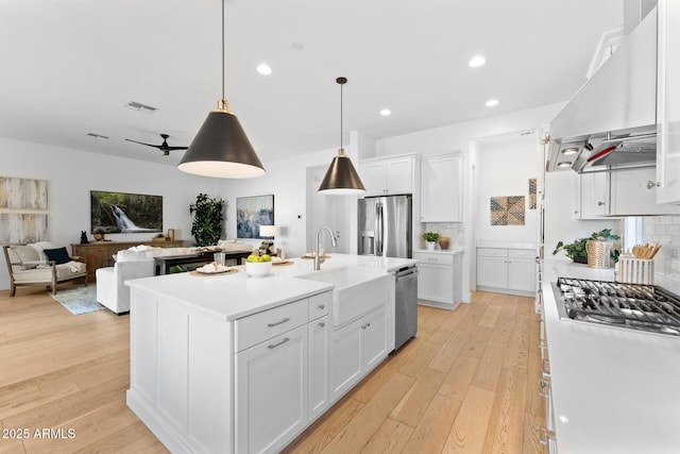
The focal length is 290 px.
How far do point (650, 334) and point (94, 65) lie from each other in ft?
14.8

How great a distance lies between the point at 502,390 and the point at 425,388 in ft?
1.92

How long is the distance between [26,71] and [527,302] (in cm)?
693

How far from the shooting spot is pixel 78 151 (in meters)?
6.16

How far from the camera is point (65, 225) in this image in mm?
5980

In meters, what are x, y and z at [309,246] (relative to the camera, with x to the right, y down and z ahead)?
(-0.71, 0.45, 6.74)

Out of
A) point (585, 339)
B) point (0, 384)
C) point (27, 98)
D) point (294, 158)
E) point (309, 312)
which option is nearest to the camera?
point (585, 339)

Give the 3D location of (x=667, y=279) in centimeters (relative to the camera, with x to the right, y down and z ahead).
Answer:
(195, 31, 170)

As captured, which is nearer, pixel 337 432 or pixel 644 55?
pixel 644 55

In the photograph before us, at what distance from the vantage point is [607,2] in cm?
209

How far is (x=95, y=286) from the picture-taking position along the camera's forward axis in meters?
5.63

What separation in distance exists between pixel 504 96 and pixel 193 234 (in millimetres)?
7860

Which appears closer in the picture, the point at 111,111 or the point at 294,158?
the point at 111,111

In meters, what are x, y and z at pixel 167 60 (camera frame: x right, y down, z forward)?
(-1.68, -1.63, 2.79)

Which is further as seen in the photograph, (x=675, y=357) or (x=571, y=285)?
(x=571, y=285)

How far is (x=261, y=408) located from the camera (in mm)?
1449

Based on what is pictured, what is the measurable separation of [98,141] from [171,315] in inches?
229

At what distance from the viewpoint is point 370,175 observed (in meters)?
4.93

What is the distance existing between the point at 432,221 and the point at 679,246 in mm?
3099

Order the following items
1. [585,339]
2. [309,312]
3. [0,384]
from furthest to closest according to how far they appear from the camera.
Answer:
1. [0,384]
2. [309,312]
3. [585,339]

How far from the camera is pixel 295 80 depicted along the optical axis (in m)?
3.24

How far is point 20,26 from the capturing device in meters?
2.27

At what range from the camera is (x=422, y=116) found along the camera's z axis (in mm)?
4316
